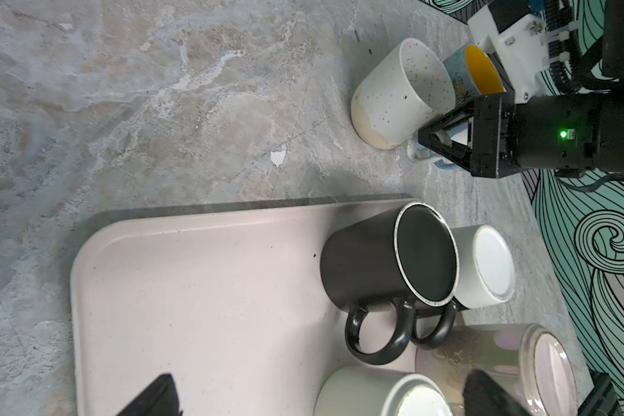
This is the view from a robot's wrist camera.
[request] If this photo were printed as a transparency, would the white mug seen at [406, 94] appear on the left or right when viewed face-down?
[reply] left
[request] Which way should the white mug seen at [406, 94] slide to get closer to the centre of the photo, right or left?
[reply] left
